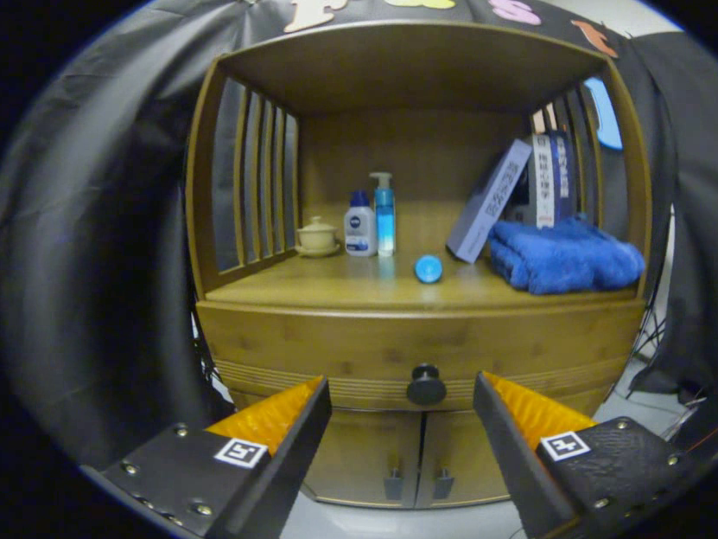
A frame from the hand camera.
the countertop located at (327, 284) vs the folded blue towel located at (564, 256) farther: The countertop.
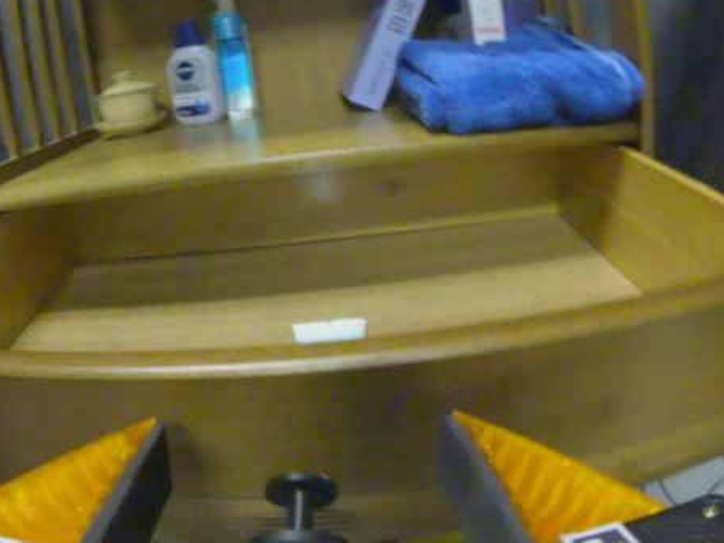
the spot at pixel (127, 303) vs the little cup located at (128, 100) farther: The little cup located at (128, 100).
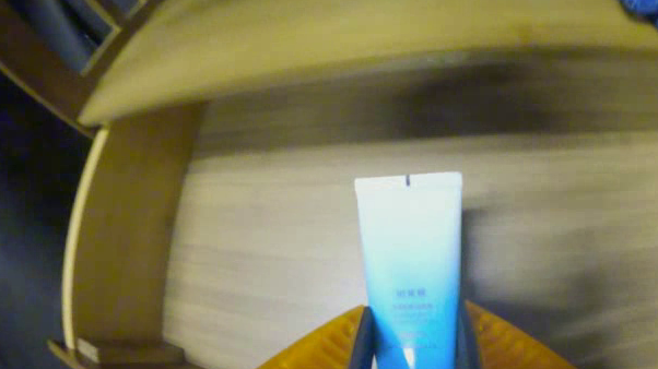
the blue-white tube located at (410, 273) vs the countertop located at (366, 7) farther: The countertop.
